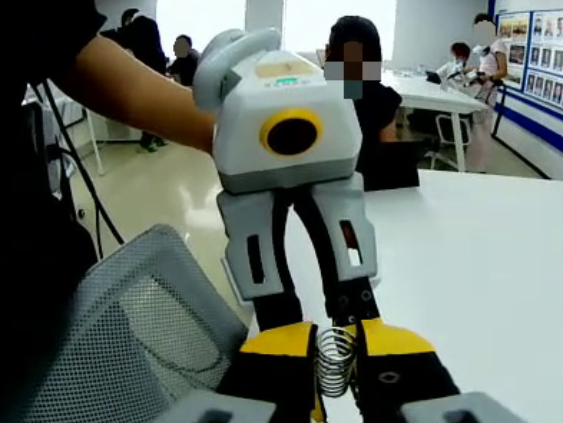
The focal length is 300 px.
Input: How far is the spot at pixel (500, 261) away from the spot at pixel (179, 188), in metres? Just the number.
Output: 2.427
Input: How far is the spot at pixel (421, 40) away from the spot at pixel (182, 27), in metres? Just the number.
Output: 4.067
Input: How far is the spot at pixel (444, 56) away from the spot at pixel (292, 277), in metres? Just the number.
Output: 4.753
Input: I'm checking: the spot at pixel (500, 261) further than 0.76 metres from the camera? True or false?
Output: false
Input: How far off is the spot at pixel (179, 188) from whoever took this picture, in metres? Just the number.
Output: 2.478
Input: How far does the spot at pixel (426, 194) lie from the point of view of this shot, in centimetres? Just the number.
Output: 61.9
